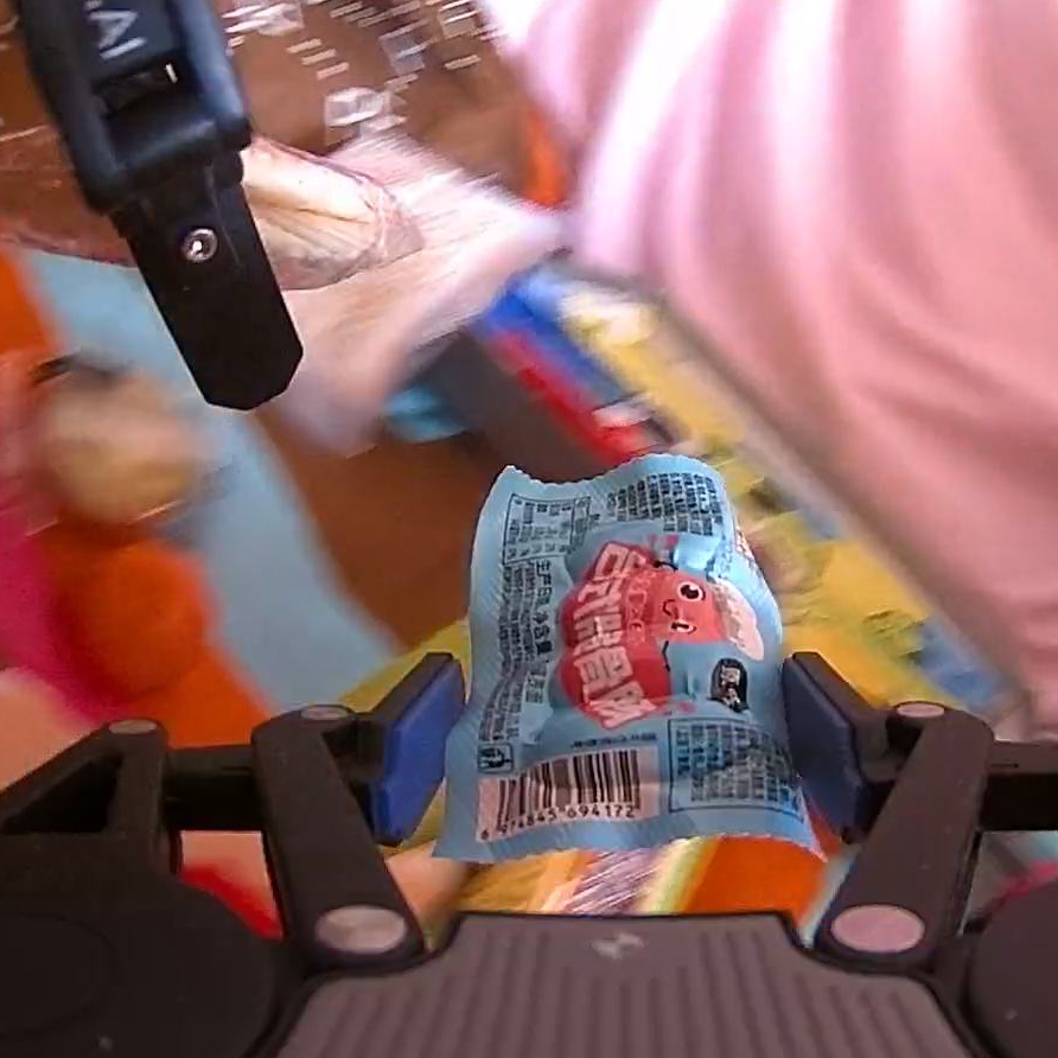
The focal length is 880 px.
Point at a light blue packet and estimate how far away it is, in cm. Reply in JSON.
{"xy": [622, 716], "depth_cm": 12.8}
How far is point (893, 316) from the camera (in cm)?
52.7
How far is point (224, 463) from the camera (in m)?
0.241
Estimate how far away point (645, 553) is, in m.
0.152
